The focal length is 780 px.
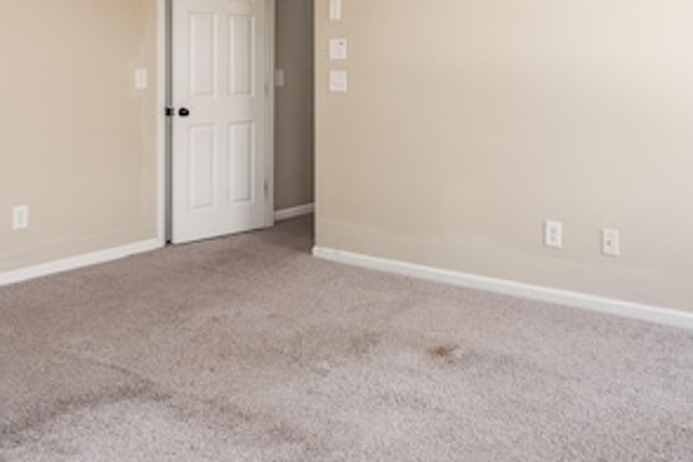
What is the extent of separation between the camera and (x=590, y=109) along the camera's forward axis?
3782 millimetres

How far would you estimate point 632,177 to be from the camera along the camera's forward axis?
3.70 m

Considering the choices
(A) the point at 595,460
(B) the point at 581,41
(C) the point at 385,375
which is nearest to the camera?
(A) the point at 595,460

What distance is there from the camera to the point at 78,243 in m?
5.01

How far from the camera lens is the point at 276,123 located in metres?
6.26

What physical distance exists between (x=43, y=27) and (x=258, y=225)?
2148mm

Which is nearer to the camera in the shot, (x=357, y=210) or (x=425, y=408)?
(x=425, y=408)

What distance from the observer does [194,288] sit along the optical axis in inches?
175

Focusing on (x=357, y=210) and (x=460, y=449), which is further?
(x=357, y=210)

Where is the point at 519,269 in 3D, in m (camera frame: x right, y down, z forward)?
(0.95, 0.20, 4.20)

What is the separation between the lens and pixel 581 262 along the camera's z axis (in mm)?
3950

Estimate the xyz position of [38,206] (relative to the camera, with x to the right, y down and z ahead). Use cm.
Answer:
(-179, -17, 476)

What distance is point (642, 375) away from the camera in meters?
3.08

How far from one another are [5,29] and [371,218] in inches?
92.5

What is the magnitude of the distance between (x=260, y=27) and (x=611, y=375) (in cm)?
382

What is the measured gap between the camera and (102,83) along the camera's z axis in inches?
196

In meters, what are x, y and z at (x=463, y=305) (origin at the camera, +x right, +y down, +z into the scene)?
(0.61, 0.37, 4.05)

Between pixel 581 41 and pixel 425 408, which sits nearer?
pixel 425 408

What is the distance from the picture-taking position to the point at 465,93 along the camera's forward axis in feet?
13.9

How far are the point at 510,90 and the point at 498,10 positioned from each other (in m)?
0.44

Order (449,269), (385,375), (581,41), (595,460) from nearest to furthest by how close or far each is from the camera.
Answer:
1. (595,460)
2. (385,375)
3. (581,41)
4. (449,269)

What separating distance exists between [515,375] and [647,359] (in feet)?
2.00

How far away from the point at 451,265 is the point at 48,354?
2129 mm
